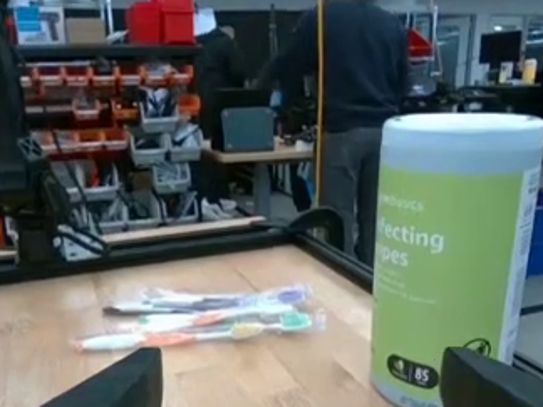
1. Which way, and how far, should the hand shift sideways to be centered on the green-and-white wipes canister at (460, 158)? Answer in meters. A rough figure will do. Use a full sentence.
Relative to the jaws, the side-to-side position of the green-and-white wipes canister at (460, 158) is 0.12 meters right.
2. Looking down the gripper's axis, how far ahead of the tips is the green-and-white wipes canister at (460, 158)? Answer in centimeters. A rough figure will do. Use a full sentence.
The forward distance from the fingertips along the gripper's pointing direction to the green-and-white wipes canister at (460, 158) is 24 centimeters.
